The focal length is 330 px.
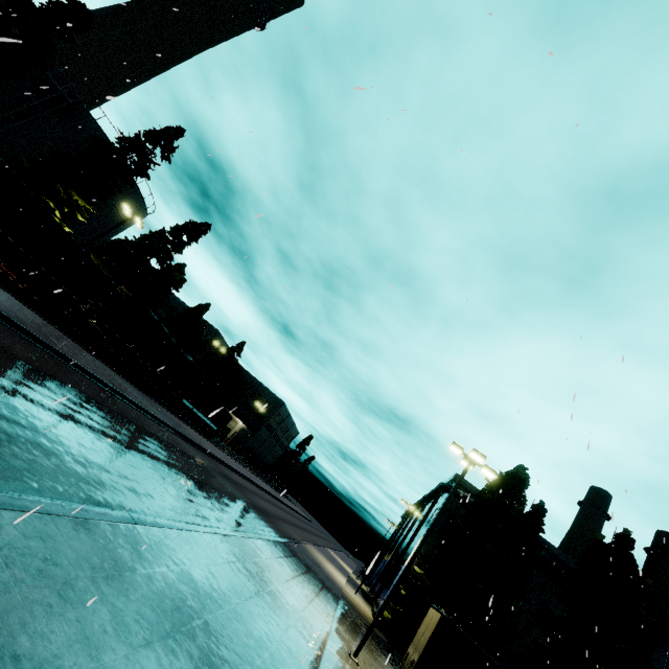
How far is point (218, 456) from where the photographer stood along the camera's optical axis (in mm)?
36906

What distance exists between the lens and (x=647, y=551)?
40.4 meters

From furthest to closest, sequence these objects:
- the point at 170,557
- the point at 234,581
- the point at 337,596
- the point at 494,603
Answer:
the point at 337,596, the point at 494,603, the point at 234,581, the point at 170,557

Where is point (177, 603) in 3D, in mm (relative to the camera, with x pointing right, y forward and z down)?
(-2936, 6242, 5023)

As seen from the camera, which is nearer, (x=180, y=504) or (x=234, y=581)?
(x=234, y=581)

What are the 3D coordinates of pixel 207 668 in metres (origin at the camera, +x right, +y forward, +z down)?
(-2.05, 5.39, 5.39)

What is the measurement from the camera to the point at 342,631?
52.1 ft

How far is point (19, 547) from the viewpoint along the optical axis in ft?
14.4

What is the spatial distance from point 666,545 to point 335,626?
46.4 m

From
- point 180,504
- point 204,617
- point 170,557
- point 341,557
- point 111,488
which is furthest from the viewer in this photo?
point 341,557

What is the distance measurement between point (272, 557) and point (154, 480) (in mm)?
7440

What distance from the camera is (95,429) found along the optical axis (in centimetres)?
1185

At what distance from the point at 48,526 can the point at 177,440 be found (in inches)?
835

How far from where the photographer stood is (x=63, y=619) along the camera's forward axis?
401cm

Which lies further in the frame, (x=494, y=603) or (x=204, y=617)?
(x=494, y=603)

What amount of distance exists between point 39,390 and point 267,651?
9.95m

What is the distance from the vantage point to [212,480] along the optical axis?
22.6 metres

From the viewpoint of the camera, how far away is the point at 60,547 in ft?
16.4

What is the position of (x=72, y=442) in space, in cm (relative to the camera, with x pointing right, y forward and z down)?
(-728, 930, 301)

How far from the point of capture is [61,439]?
8867 millimetres

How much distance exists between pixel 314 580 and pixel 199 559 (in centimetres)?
1451

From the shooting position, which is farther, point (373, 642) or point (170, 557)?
point (373, 642)

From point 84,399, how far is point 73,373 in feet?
10.7
